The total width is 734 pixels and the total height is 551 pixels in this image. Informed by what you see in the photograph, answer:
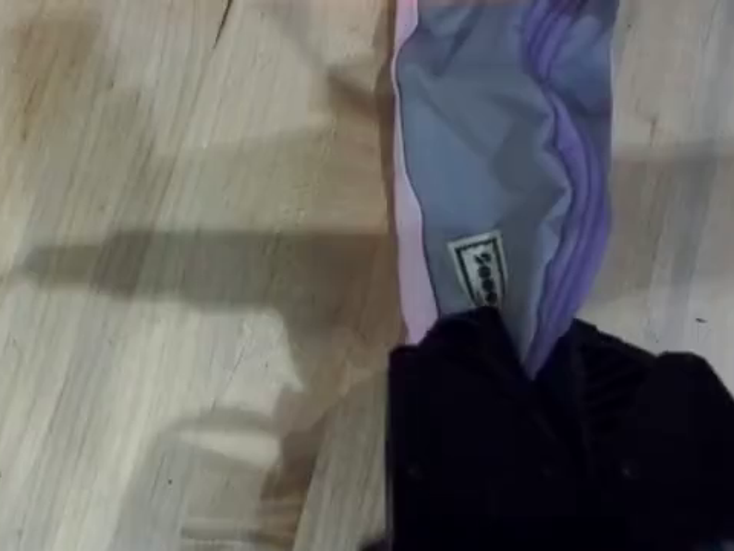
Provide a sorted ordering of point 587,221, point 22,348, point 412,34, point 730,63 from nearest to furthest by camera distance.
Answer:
point 587,221
point 412,34
point 22,348
point 730,63

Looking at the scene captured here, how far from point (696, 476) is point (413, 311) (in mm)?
112

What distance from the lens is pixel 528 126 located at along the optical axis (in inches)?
6.90

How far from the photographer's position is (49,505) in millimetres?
218

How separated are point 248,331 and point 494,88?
136 millimetres

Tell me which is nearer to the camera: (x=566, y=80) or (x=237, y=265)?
(x=566, y=80)

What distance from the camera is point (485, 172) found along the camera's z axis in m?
0.186

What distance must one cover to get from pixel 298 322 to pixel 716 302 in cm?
21.0

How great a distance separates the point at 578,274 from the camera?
166 millimetres

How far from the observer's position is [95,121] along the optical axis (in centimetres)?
23.2

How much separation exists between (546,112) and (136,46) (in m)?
0.172

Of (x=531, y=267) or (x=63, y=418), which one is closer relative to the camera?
(x=531, y=267)

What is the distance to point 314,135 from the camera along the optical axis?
0.248 m

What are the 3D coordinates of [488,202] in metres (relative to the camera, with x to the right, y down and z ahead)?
(0.041, -0.024, 0.187)

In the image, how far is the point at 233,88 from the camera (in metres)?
0.243

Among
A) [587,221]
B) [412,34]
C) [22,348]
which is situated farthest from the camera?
[22,348]

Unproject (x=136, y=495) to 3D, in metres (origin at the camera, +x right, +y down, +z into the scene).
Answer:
(-0.092, 0.088, 0.223)

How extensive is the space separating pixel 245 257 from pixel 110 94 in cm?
8.7

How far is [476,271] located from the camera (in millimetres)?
190

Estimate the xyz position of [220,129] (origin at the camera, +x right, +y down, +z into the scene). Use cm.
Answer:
(-6.2, -6.3, 24.0)

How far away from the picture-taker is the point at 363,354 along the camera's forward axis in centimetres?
24.4

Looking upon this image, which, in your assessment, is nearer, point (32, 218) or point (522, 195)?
point (522, 195)
